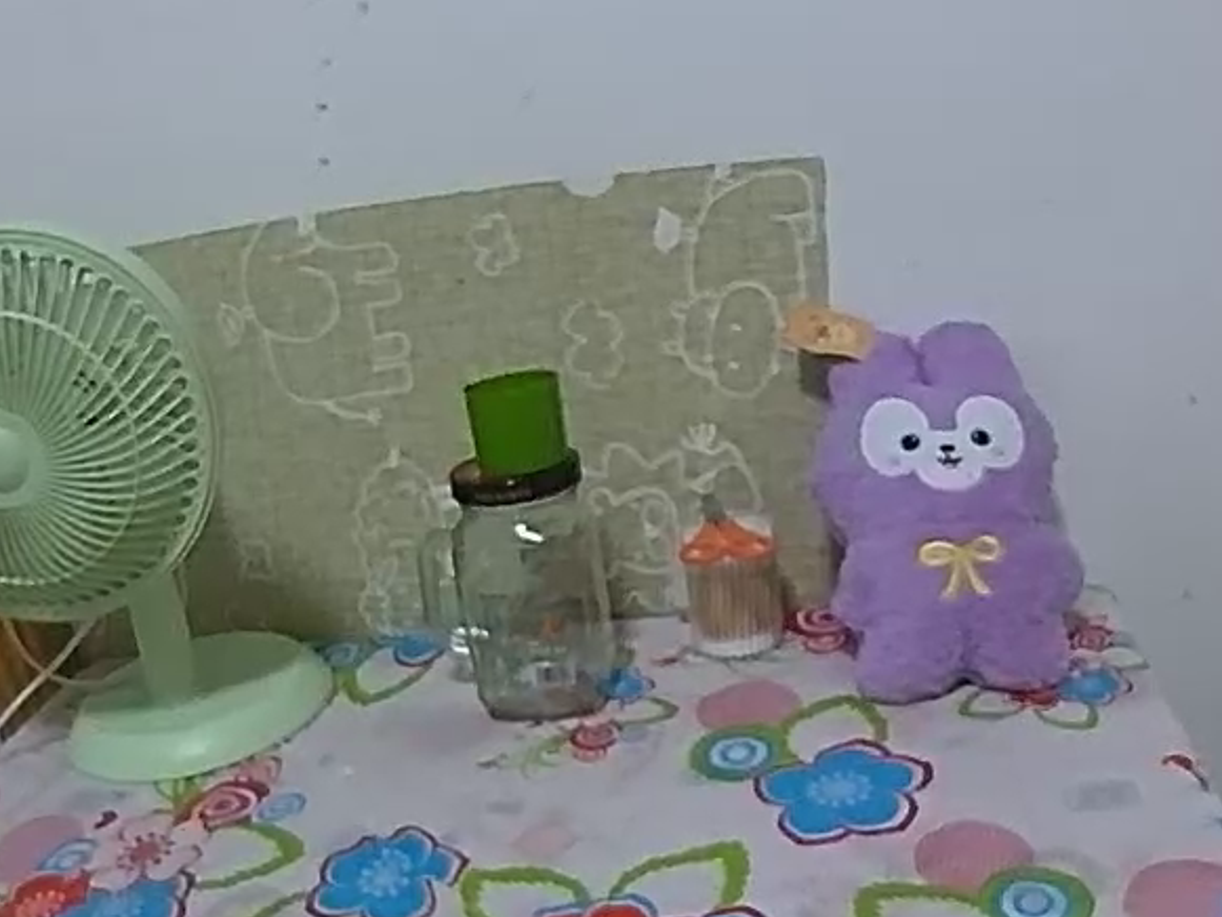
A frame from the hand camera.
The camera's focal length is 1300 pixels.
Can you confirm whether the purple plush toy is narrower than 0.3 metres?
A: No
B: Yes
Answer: B
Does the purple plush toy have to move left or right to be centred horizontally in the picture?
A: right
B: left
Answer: B
